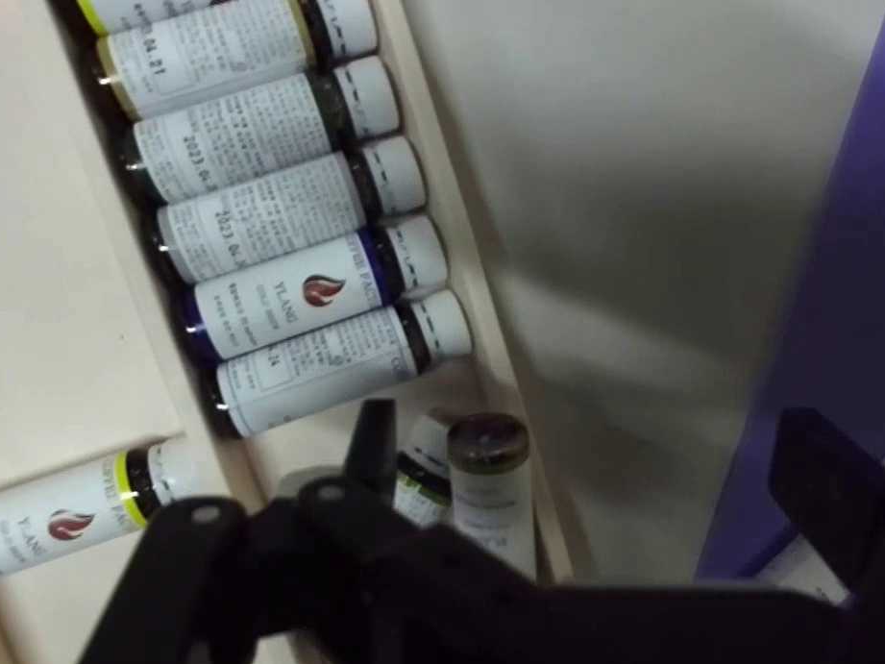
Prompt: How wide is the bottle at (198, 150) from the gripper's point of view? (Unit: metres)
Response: The bottle at (198, 150) measures 0.023 m across.

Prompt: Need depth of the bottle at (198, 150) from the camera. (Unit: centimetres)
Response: The bottle at (198, 150) appears at a camera distance of 19.5 cm.

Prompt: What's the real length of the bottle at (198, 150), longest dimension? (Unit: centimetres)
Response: Taking its longest dimension, the bottle at (198, 150) measures about 7.8 cm.

